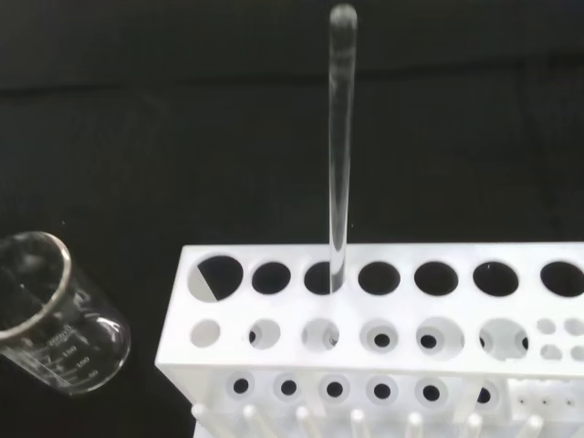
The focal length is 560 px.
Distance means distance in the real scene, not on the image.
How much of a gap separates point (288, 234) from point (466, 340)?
0.19 meters

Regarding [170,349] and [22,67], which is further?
[22,67]

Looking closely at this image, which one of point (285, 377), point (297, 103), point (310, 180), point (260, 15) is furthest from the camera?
point (260, 15)

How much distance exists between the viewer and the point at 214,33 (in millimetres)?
582

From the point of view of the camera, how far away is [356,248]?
30.0 centimetres

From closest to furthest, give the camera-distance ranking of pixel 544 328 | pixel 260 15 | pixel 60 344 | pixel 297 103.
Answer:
pixel 544 328, pixel 60 344, pixel 297 103, pixel 260 15

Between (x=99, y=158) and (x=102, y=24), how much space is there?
0.21 metres

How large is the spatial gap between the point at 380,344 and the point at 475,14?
0.35m

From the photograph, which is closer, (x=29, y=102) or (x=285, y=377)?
(x=285, y=377)

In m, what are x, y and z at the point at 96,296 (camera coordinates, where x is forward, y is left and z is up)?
(0.345, 0.122, -0.047)

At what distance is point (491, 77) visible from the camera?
48.8 centimetres

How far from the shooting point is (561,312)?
0.860ft

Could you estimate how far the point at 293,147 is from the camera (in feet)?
1.55

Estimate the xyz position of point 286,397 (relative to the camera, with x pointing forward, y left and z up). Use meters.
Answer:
(0.343, 0.005, -0.109)

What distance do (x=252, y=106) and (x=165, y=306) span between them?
206 millimetres

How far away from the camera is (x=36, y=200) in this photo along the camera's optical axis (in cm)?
47.7

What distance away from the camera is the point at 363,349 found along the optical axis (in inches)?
10.45

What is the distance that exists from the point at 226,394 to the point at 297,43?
354mm

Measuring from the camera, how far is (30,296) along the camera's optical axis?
0.35 m

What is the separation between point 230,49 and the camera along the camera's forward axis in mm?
563

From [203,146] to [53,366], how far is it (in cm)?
22.6

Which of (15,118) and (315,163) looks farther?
(15,118)

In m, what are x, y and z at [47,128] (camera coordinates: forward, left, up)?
(0.529, 0.232, 0.086)
